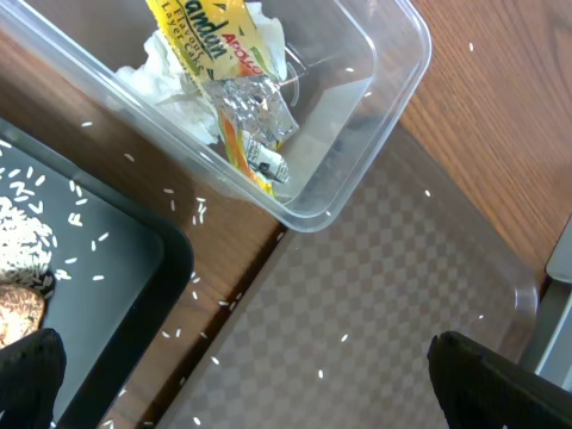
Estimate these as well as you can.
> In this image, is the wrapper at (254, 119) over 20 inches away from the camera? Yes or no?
No.
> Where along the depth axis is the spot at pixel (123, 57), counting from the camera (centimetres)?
22.6 centimetres.
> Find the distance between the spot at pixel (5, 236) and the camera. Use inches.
8.0 inches.
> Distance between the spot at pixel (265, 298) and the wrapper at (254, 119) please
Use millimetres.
130 millimetres.
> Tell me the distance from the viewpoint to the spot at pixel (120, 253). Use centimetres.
23.4 centimetres.
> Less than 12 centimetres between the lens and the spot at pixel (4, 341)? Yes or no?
No.
